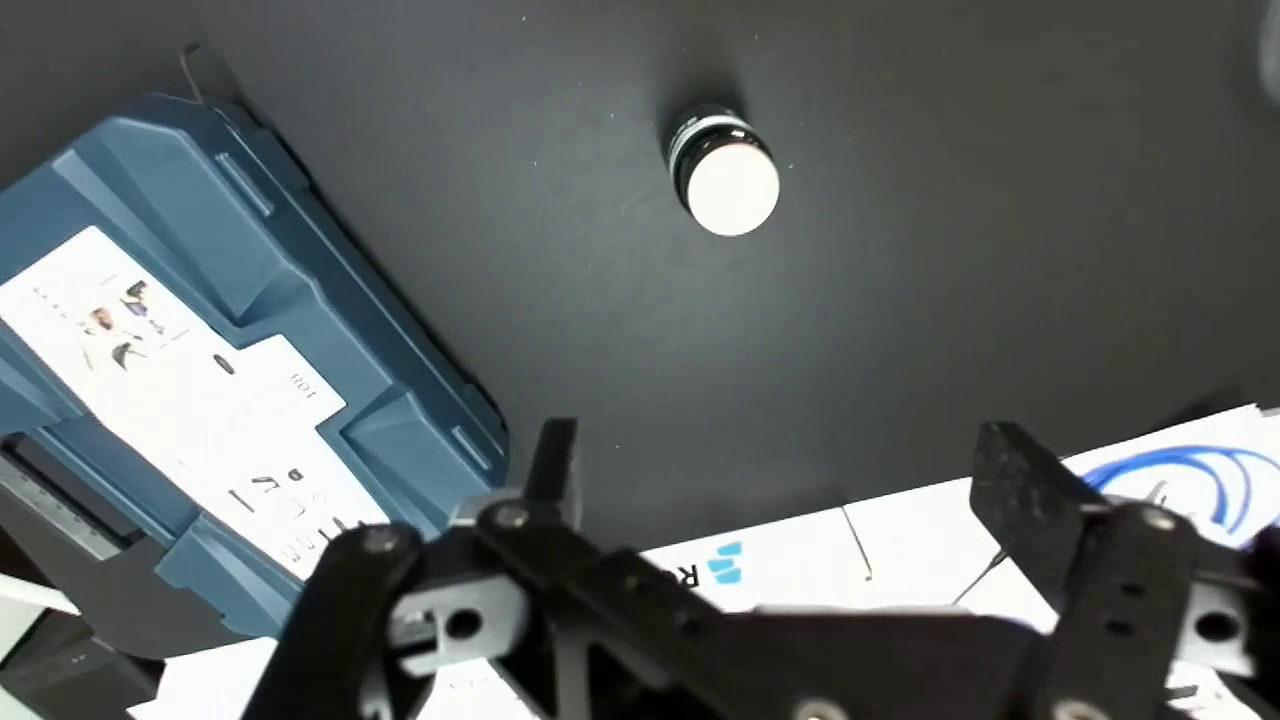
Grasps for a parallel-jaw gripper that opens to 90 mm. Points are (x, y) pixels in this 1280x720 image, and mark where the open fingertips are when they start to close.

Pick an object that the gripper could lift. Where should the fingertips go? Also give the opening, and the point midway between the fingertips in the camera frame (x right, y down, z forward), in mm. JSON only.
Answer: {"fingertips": [[668, 209], [778, 135]], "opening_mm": 81, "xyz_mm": [49, -119, 458]}

